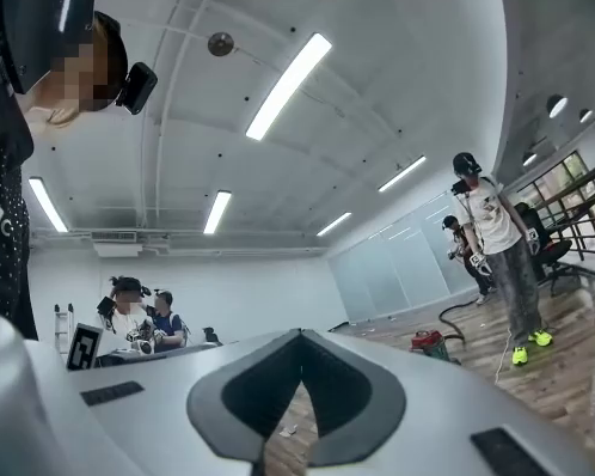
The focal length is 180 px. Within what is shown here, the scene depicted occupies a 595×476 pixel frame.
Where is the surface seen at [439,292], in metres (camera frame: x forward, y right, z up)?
(3.787, 3.640, -1.360)

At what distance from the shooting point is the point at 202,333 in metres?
3.493

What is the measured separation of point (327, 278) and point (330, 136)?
15.334ft

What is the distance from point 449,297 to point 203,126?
620.5cm

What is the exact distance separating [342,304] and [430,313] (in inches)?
133.81

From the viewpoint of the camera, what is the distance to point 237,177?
3566 millimetres

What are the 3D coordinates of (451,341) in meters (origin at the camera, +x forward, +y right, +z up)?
(1.624, 1.919, -1.268)

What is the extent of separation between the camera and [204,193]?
3.572 m

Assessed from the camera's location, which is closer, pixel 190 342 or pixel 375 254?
pixel 190 342

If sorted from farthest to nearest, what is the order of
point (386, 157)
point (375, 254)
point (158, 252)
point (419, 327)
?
point (375, 254)
point (386, 157)
point (158, 252)
point (419, 327)

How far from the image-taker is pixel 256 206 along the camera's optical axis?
4.684 meters

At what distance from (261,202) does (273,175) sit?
0.963m

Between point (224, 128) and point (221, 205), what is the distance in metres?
1.207

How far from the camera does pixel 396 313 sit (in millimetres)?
4614

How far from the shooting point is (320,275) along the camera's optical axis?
6269mm

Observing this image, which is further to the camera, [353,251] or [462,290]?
[353,251]

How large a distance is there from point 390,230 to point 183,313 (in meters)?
5.780

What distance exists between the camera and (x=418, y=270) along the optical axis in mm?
4236

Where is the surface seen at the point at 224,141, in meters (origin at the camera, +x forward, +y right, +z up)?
(2.688, -1.208, 1.595)

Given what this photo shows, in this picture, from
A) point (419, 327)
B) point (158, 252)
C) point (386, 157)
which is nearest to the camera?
point (419, 327)

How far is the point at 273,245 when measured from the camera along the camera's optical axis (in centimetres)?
560.9

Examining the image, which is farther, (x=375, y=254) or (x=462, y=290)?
(x=375, y=254)

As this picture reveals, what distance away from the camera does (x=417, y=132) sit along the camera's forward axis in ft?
11.363
